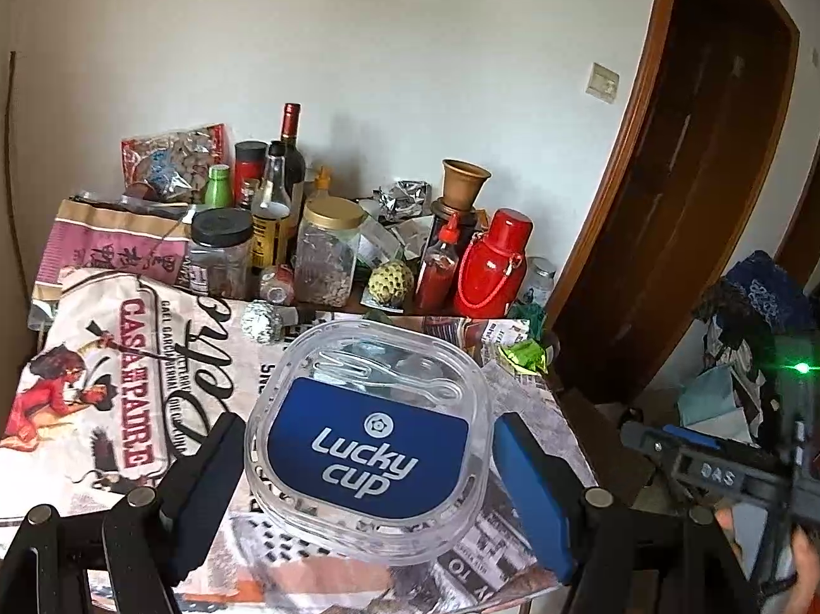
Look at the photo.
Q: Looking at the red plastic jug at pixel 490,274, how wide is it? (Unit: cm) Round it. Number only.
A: 10
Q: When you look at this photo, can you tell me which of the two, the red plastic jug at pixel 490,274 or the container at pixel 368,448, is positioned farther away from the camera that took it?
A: red plastic jug
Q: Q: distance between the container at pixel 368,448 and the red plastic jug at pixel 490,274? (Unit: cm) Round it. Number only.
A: 51
